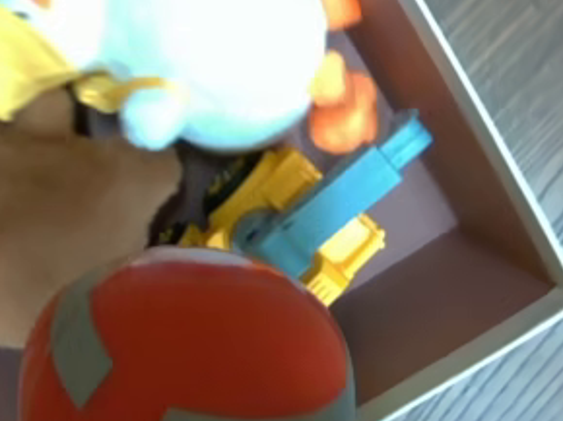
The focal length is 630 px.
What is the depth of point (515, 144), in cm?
26.9
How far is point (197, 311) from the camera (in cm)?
7.3
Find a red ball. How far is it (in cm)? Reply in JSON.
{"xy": [187, 412], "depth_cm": 6.5}
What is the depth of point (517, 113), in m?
0.265
